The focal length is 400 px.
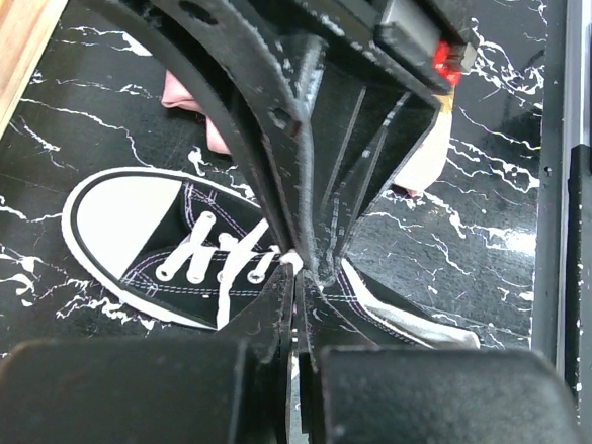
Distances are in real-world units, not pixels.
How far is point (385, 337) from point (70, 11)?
0.321 metres

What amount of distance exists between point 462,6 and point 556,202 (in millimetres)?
325

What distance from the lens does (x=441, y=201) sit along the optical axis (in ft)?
1.054

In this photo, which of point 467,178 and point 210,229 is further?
point 467,178

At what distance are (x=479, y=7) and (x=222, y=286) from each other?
1.259ft

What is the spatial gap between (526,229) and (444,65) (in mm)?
271

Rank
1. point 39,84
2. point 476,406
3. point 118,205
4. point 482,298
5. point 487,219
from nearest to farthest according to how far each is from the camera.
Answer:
point 476,406 < point 118,205 < point 39,84 < point 482,298 < point 487,219

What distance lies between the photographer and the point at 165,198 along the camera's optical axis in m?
0.234

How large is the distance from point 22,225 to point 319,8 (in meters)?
0.249

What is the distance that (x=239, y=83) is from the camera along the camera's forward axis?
0.309ft

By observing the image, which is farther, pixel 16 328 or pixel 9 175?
pixel 9 175

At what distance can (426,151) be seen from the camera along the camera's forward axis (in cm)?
30.7

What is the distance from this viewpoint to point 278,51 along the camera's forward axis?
8.3 cm

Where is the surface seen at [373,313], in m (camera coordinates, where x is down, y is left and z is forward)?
(0.052, -0.044, 0.222)

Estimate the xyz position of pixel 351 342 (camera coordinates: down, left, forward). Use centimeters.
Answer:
(2.4, -1.1, 7.8)

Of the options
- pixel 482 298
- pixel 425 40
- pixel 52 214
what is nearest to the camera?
pixel 425 40

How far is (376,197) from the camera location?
15.0 centimetres

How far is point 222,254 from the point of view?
21.6 centimetres

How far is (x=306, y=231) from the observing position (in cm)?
12.9

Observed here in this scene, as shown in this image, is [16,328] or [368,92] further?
[16,328]

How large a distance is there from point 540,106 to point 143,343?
17.39 inches

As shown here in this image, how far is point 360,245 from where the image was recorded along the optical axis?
11.60 inches

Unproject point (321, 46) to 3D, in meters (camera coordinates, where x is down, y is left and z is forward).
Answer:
(-0.040, -0.006, 0.090)
